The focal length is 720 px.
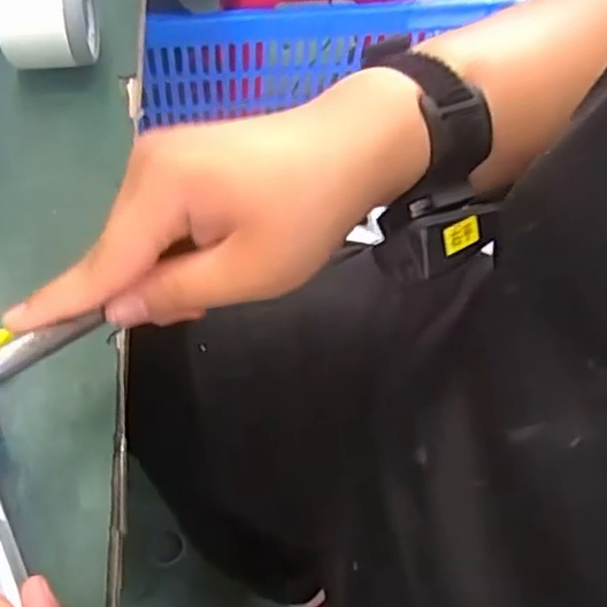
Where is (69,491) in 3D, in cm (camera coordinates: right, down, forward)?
(-11.3, 9.1, 33.0)

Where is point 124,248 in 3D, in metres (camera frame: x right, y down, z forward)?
(-0.072, -0.022, 0.285)

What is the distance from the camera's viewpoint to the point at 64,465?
0.337 meters

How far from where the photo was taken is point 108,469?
0.338 meters

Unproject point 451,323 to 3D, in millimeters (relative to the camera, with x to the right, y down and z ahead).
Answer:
(78, 12, 400)

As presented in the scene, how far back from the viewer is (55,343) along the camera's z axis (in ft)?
0.941

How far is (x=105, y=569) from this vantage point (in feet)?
1.016

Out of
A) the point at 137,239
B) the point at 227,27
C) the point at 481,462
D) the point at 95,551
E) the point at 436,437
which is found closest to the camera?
the point at 137,239

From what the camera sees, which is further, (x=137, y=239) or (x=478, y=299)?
(x=478, y=299)

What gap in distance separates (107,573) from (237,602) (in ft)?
2.426

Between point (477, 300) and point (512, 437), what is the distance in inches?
3.14

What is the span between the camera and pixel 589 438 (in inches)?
10.85

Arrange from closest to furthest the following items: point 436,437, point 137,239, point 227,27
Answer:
point 137,239, point 436,437, point 227,27

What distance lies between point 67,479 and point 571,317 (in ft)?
0.770

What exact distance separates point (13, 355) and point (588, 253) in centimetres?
22.5

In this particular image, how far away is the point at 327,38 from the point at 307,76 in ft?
0.224

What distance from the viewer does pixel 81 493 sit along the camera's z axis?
330 mm

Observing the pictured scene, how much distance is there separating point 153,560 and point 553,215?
0.868 m

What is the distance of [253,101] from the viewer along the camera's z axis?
110.1 centimetres

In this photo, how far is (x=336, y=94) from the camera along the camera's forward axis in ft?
1.118

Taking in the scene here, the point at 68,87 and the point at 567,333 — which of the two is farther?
the point at 68,87

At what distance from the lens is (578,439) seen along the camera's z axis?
28.0cm

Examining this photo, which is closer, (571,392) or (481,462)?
(571,392)
